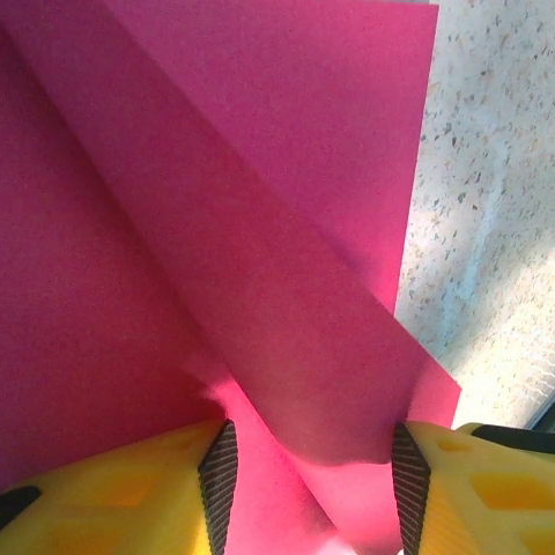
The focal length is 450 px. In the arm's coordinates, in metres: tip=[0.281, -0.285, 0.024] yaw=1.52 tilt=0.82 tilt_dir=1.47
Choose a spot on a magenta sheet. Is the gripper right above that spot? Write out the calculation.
Magenta sheet: pixel (143, 243)
Where the gripper would land: (310, 439)
Error right in the image ≈ -0.019 m
Error up in the image ≈ 0.048 m
Image right, in the arm's axes = (cos(yaw), sin(yaw)) = (cos(1.52), sin(1.52)) = (0.051, 0.999)
Image up, in the arm's axes = (-sin(yaw), cos(yaw)) = (-0.999, 0.051)
Move = error right × image right + error up × image up = -0.019 × (0.051, 0.999) + 0.048 × (-0.999, 0.051) = (-0.049, -0.017) m
Target = tip + move = (0.281, -0.285) + (-0.049, -0.017) = (0.232, -0.302) m
Length of the move = √((-0.049)² + (-0.017)²) = 0.052 m
Lined up (within 0.02 m)? 0.052 ≥ 0.02, so no
